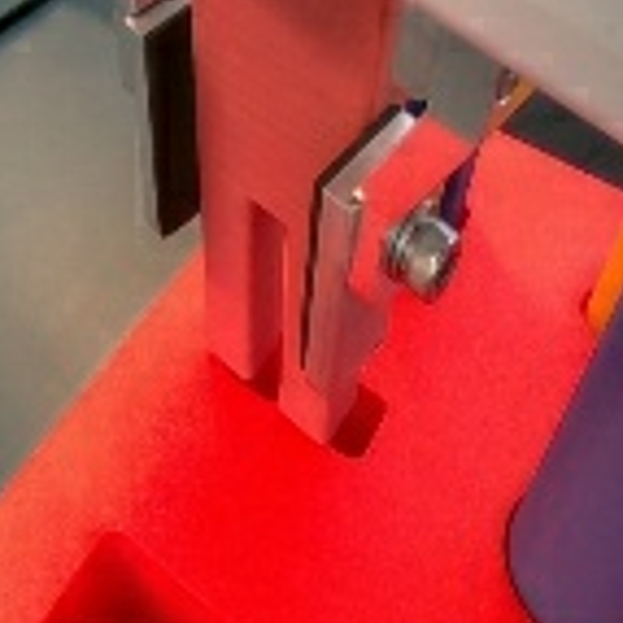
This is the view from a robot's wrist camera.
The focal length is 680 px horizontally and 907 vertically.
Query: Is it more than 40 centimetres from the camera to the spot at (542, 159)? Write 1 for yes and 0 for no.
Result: 0
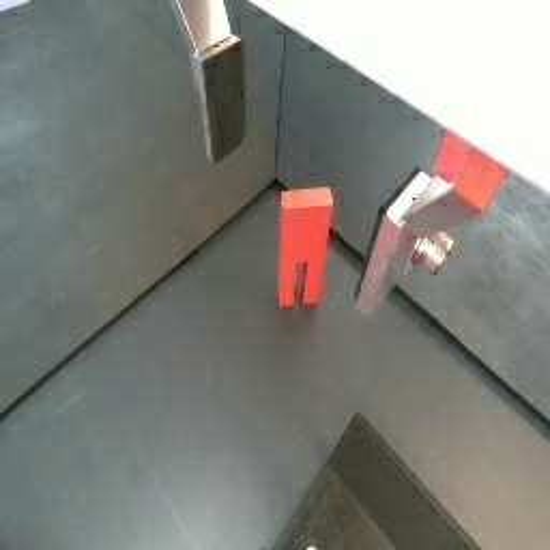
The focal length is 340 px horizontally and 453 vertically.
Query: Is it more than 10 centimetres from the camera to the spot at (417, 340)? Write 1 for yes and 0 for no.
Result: 1
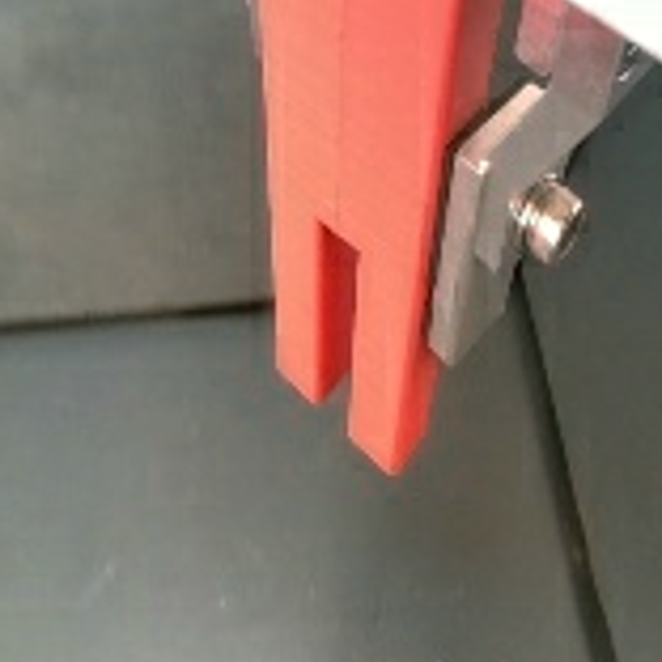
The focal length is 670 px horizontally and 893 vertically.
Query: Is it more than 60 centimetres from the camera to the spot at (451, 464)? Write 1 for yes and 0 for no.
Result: 0
